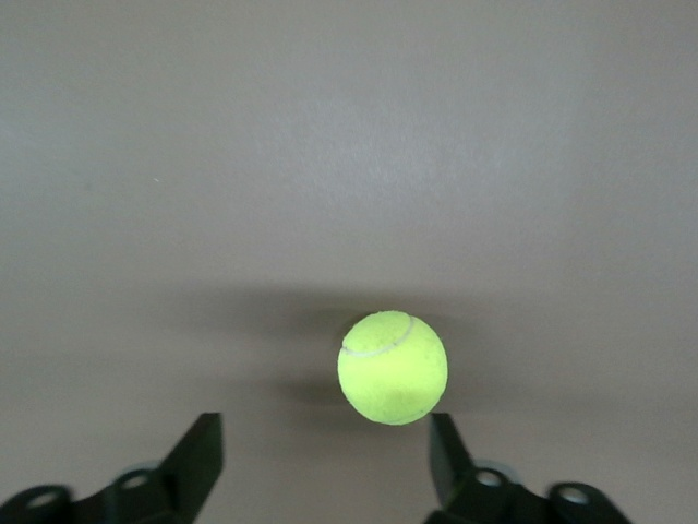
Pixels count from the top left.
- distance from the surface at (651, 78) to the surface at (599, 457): 24.1 centimeters
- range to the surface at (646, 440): 27.5 centimeters
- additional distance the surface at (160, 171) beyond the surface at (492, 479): 15.6 centimeters
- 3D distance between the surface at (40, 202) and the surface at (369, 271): 21.4 centimeters
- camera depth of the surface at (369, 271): 26.8 centimeters
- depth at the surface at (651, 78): 25.1 centimeters
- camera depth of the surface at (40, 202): 26.7 centimeters
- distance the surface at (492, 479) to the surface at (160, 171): 24.8 centimeters
